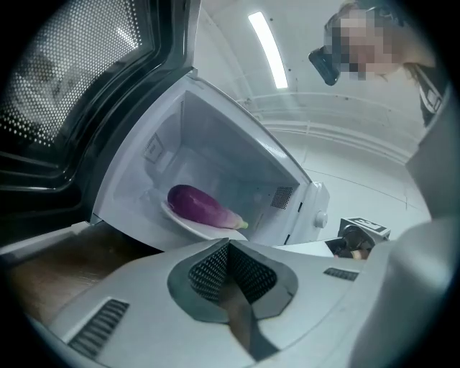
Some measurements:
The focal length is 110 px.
Q1. Quick check: width of the purple eggplant at [187, 201] (mm)?
A1. 37

